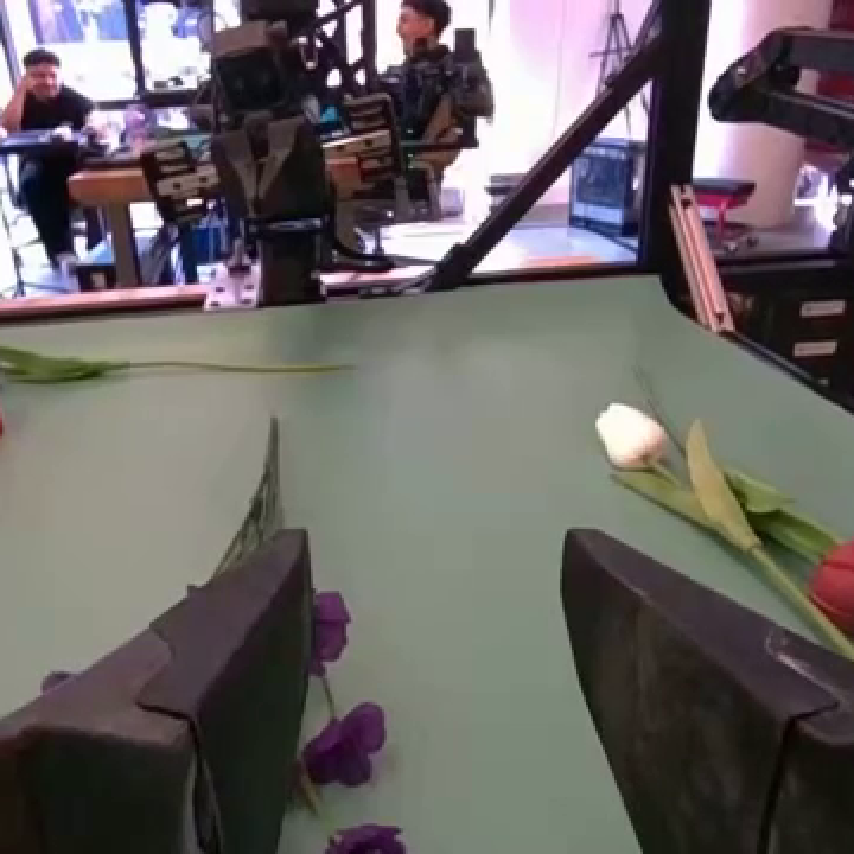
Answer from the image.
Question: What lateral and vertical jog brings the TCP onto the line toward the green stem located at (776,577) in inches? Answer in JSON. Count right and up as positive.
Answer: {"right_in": 7.0, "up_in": -4.9}

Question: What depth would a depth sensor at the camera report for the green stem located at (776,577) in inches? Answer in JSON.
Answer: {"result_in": 13.7}

